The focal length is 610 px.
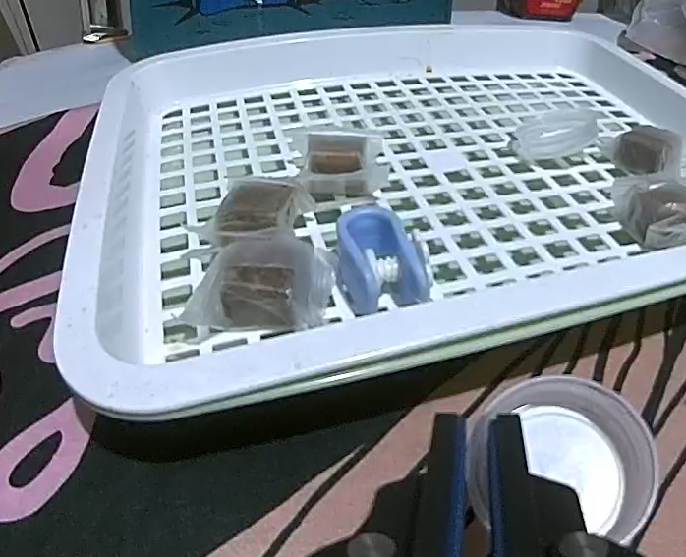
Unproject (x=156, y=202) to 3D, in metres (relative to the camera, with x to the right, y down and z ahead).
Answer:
(-0.083, -0.032, 0.256)

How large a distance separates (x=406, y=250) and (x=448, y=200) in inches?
2.64

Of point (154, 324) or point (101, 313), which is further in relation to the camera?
point (154, 324)

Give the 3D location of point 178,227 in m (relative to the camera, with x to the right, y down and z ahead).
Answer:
(-0.068, -0.020, 0.241)

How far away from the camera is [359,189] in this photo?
251 millimetres

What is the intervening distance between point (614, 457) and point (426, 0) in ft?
1.415

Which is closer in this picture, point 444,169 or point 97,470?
point 97,470

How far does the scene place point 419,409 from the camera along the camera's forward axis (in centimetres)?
18.4

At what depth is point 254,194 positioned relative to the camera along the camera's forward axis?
226 mm

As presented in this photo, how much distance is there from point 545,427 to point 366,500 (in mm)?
60

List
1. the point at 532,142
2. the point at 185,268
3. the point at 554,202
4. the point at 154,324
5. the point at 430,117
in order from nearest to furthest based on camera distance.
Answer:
the point at 154,324 < the point at 185,268 < the point at 554,202 < the point at 532,142 < the point at 430,117

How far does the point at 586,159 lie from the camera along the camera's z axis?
28.0 centimetres

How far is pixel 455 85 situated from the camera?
34.8 cm

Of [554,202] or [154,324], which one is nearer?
[154,324]

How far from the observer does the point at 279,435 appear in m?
0.178

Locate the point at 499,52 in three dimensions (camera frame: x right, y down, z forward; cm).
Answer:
(10.0, -15.1, 37.3)

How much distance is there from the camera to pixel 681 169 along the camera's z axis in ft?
0.911

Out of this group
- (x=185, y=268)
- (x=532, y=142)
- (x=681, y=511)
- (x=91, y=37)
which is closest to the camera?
(x=681, y=511)

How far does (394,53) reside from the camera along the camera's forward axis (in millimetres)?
358

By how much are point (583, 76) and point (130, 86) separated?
29.0cm

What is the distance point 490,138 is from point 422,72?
9.3cm

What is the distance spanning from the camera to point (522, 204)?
9.79 inches

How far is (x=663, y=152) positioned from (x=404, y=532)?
0.787 ft
